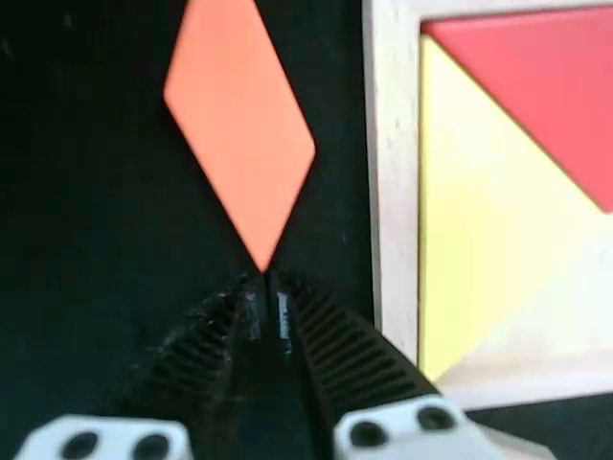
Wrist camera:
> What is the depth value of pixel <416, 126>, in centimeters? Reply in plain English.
The z-distance from the camera to pixel <416, 126> is 10.4 centimeters.
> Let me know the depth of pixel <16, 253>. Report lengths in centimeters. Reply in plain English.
The camera is separated from pixel <16, 253> by 11.2 centimeters.
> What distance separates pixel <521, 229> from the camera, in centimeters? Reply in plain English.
The range from the camera to pixel <521, 229> is 11.8 centimeters.
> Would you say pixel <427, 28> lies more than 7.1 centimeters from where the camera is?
yes
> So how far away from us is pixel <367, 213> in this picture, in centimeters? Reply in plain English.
In this image, the depth of pixel <367, 213> is roughly 11.5 centimeters.
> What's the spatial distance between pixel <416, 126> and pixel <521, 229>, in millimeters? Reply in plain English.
The vector from pixel <416, 126> to pixel <521, 229> has a length of 43 millimeters.
